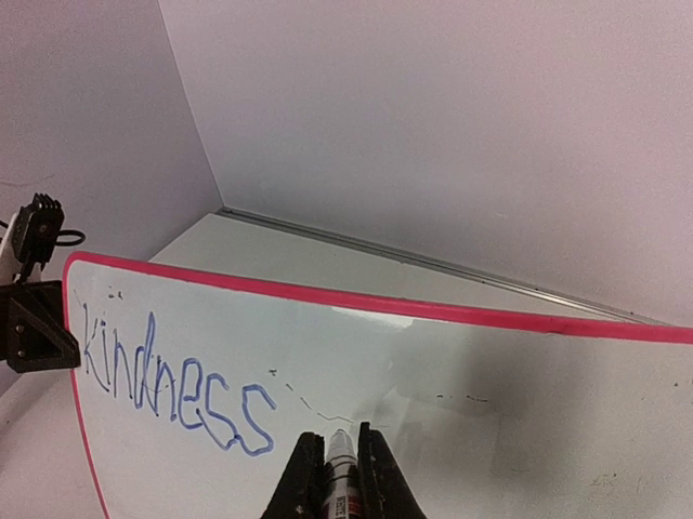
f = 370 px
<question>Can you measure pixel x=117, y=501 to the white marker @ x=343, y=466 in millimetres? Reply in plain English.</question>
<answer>From pixel x=117, y=501 to the white marker @ x=343, y=466 it is 295 millimetres.</answer>
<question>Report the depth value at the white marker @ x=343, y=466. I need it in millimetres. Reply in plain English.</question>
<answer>The camera sees the white marker @ x=343, y=466 at a depth of 73 millimetres.</answer>
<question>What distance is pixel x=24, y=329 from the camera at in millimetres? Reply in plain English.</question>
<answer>Pixel x=24, y=329 has a depth from the camera of 218 millimetres.</answer>
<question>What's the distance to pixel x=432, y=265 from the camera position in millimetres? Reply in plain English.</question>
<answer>Judging by eye, pixel x=432, y=265 is 578 millimetres from the camera.</answer>
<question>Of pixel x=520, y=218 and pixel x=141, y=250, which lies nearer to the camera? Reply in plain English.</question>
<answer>Measured from the camera, the closer of pixel x=520, y=218 and pixel x=141, y=250 is pixel x=520, y=218.</answer>
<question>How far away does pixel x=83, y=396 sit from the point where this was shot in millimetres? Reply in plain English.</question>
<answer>The distance between the camera and pixel x=83, y=396 comes out to 229 millimetres.</answer>
